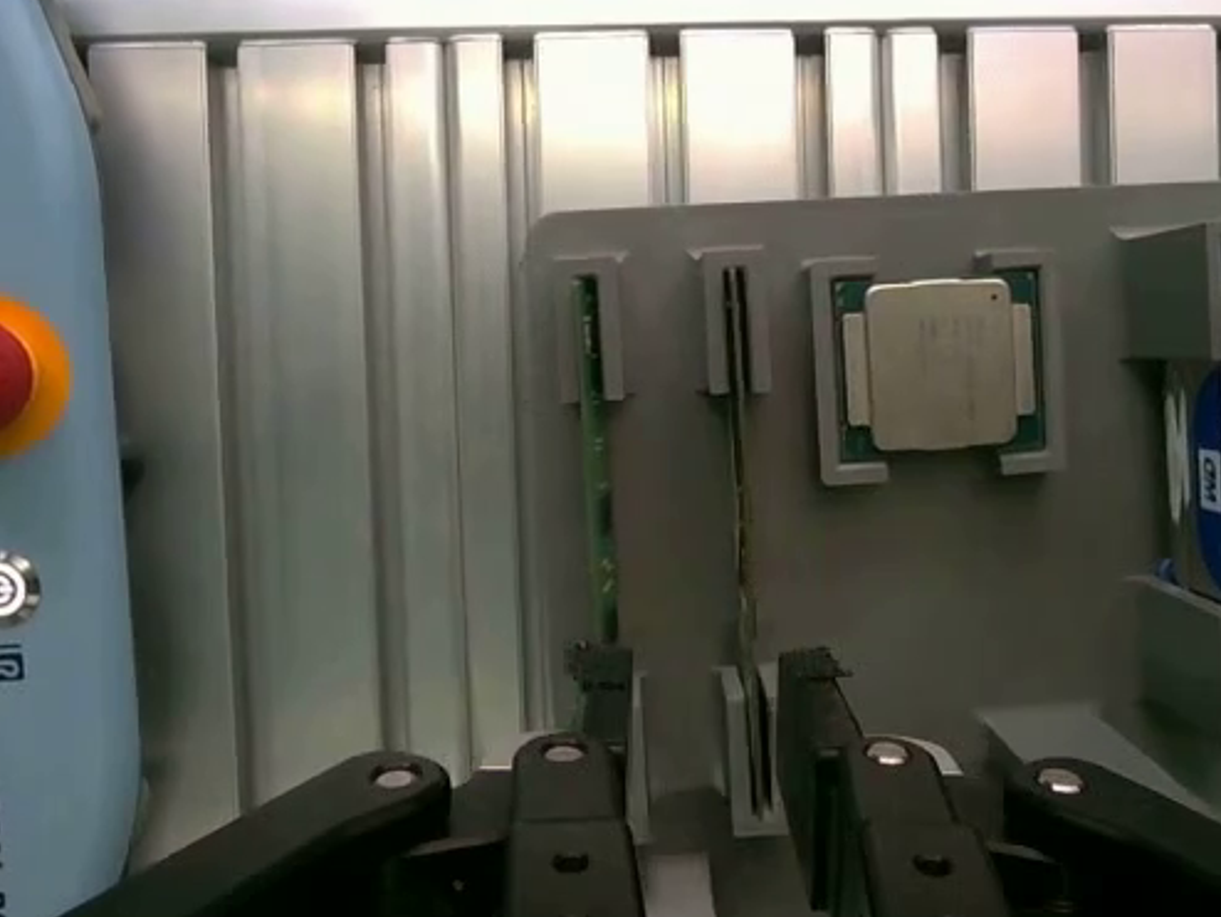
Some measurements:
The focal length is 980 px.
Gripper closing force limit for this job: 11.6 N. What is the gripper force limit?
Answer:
The gripper closing force limit is 11.6 N.
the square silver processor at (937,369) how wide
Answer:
Approximately 3.8 cm.
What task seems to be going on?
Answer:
Handling computer parts
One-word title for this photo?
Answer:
Gripper
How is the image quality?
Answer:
The image is a little soft, with bright reflections on the metal at the top.
